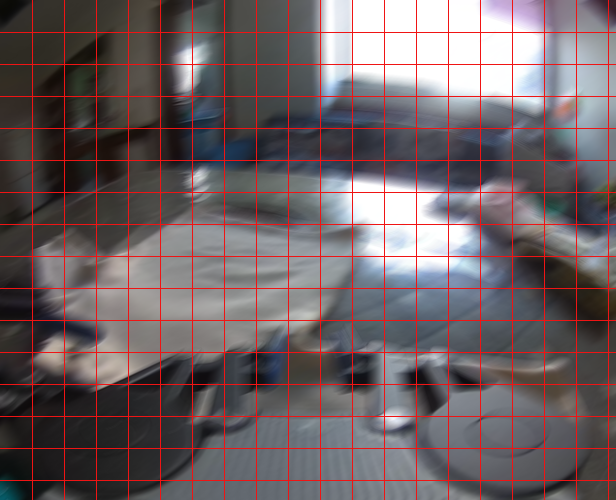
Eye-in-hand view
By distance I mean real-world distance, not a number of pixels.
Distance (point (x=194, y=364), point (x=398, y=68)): 285.4 cm
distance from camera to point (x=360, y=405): 16.4 cm
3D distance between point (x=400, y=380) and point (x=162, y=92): 301.4 cm
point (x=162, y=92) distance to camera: 211.1 cm
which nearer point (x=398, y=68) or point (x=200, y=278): point (x=200, y=278)
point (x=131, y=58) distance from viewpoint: 192.9 cm
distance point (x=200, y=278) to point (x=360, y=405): 21.0 cm
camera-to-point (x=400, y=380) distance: 7.5 cm
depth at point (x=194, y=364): 8.7 cm
